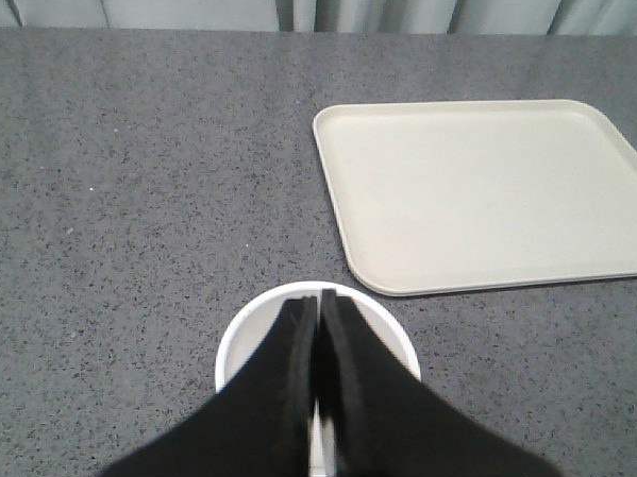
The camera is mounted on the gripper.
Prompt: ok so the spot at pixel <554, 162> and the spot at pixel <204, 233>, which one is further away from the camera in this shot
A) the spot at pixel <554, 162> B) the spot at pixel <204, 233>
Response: A

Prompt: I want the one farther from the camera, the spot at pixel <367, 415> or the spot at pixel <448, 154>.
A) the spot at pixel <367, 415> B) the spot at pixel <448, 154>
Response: B

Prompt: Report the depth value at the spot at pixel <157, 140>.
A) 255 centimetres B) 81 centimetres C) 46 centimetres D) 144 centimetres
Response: C

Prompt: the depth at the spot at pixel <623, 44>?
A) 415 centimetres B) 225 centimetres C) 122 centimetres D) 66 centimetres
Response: D

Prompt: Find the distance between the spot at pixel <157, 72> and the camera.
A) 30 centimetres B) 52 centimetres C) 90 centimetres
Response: B

